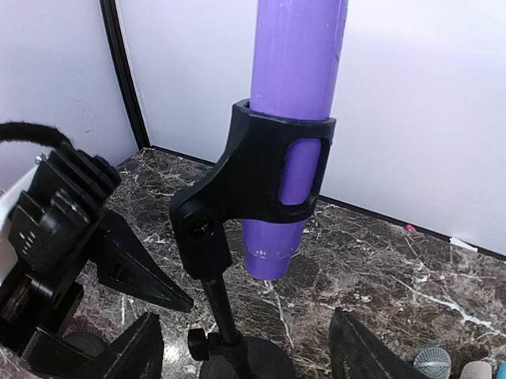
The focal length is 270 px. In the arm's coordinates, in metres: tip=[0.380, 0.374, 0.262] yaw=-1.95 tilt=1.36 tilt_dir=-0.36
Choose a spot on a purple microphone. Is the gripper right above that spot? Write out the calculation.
Purple microphone: pixel (299, 31)
Going straight down, the gripper lands: below the image
Error right in the image ~ 0.024 m
Error up in the image ~ 0.051 m
Image right, in the arm's axes = (cos(yaw), sin(yaw)) = (cos(-1.95), sin(-1.95)) = (-0.370, -0.929)
Image up, in the arm's axes = (-sin(yaw), cos(yaw)) = (0.929, -0.370)
Move = error right * image right + error up * image up = 0.024 * (-0.370, -0.929) + 0.051 * (0.929, -0.370) = (0.038, -0.041) m
New position = tip + move = (0.380, 0.374) + (0.038, -0.041) = (0.418, 0.333) m
Length of the move = sqrt(0.038**2 + (-0.041)**2) = 0.056 m
Lined up (within 0.02 m)? 0.056 >= 0.02, so no
